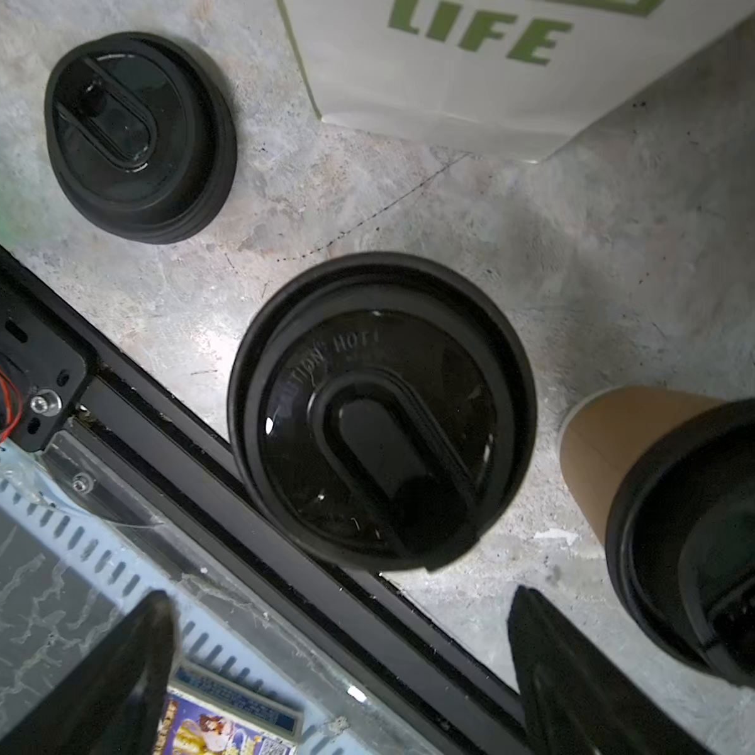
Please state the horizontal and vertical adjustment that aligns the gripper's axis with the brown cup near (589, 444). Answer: right by 0.108 meters; down by 0.020 meters
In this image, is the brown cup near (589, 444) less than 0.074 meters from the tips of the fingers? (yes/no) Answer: no
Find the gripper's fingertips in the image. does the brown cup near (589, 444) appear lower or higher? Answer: higher
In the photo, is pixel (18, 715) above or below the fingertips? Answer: below
